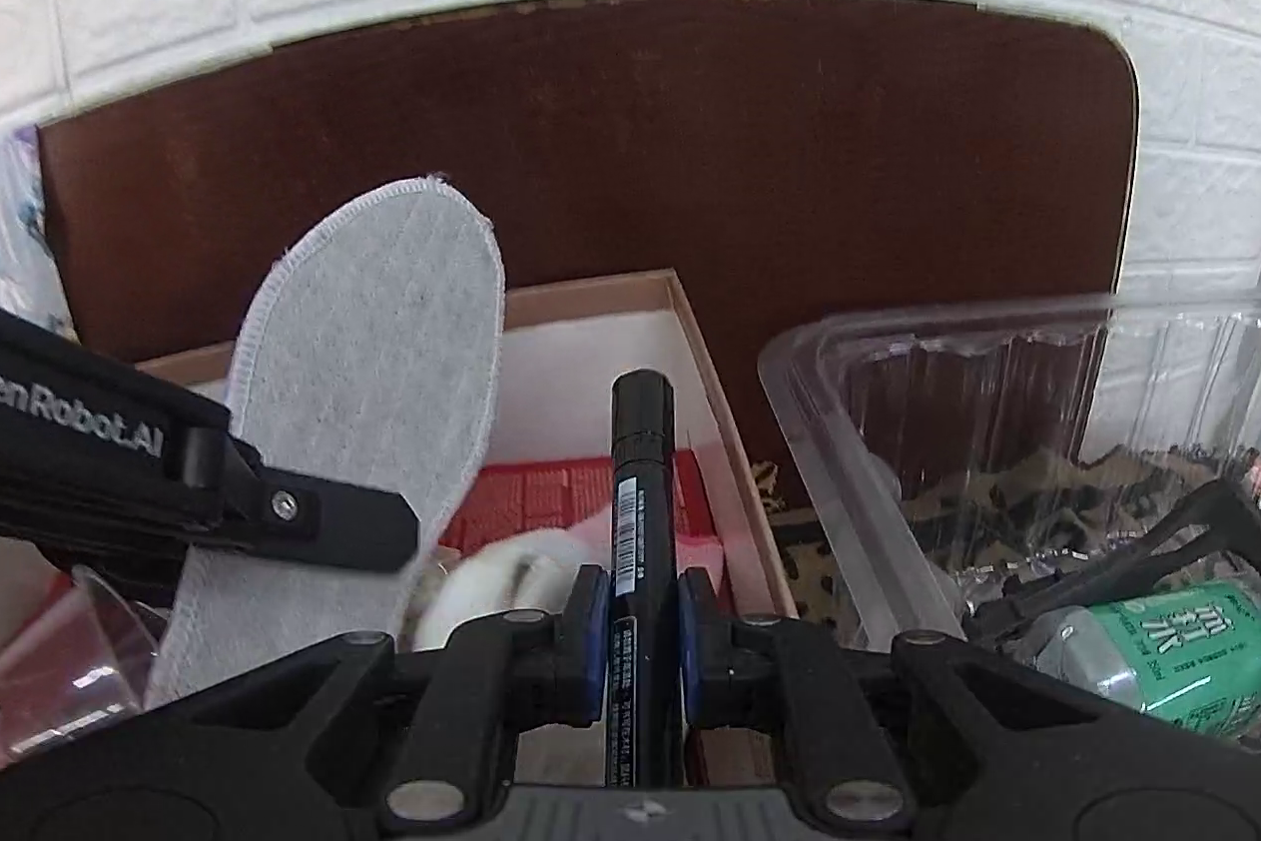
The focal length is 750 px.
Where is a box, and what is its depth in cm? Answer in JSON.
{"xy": [707, 376], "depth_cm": 22.5}
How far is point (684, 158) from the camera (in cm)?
26.6
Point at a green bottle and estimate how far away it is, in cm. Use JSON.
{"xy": [1186, 645], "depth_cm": 18.3}
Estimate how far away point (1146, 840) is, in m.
0.043
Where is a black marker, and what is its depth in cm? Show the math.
Location: (639, 475)
Endpoints: (611, 578), (676, 579)
Apparent size = sqrt((676 - 611)^2 + (579 - 578)^2) = 65 px
Physical size ≈ 1.1 cm
Depth = focal length * physical size / apparent size = 750 * 1.1 / 65 = 12.7 cm
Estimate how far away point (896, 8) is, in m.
0.241
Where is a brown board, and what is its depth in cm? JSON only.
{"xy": [647, 156], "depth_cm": 26.5}
